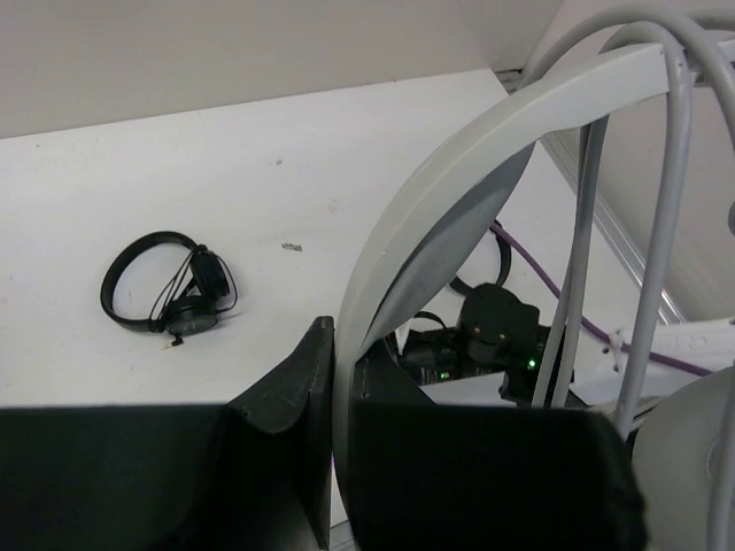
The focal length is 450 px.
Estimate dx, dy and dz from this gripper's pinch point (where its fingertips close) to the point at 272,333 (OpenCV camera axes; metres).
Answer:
(-0.128, 0.059, 0.489)

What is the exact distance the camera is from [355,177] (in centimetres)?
78.5

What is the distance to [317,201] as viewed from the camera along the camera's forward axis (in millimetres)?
748

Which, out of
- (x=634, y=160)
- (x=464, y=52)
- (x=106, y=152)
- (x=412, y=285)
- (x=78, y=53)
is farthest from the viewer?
(x=464, y=52)

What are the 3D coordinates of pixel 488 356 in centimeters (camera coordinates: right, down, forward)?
(11.2, 7.1, 41.7)

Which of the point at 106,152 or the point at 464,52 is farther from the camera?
the point at 464,52

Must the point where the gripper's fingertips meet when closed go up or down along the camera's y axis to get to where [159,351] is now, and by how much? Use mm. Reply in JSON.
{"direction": "down", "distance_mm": 80}

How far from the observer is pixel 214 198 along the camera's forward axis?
28.18 inches

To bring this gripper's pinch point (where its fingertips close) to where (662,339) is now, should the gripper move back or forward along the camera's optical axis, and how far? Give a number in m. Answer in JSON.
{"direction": "forward", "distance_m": 0.217}

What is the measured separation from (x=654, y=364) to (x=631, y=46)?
1.168ft

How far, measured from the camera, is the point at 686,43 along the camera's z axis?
0.083 m

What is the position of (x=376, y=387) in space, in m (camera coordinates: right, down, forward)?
(0.002, 0.021, 0.087)

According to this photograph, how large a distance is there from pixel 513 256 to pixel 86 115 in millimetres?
737

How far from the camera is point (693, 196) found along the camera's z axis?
751mm

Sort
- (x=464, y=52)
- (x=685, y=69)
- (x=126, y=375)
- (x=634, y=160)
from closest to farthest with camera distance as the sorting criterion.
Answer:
(x=685, y=69), (x=126, y=375), (x=634, y=160), (x=464, y=52)

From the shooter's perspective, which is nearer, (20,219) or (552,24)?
(20,219)

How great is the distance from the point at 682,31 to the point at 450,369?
1.315ft

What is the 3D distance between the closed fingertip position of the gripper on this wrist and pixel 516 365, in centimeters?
32.4

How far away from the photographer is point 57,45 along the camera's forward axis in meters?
0.605

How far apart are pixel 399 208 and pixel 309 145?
745 millimetres

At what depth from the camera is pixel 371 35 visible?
78.5 centimetres

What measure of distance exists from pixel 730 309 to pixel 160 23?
0.994 m

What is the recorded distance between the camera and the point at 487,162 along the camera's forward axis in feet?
0.283

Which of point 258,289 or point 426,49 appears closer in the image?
point 258,289

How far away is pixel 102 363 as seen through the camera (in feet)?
1.902

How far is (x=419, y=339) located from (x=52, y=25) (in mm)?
618

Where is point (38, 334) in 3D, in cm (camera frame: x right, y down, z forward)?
(-42.8, 7.1, 58.0)
